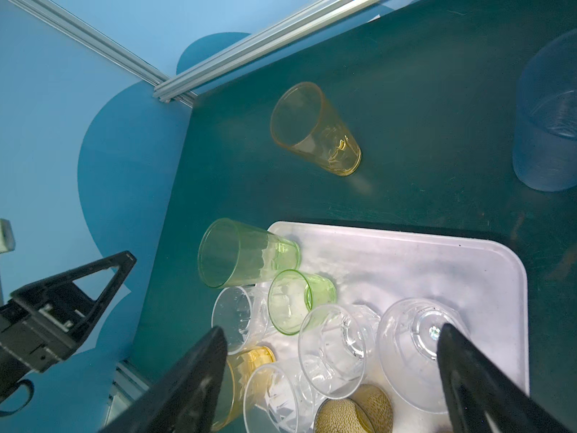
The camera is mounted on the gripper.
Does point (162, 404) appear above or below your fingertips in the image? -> Below.
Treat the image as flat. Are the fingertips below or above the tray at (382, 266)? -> Below.
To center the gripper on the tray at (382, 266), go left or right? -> Right.
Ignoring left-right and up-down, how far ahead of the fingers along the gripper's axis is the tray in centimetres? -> 20.4 cm.
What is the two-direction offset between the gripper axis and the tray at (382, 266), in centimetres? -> Right 7.7 cm, down 13.3 cm.
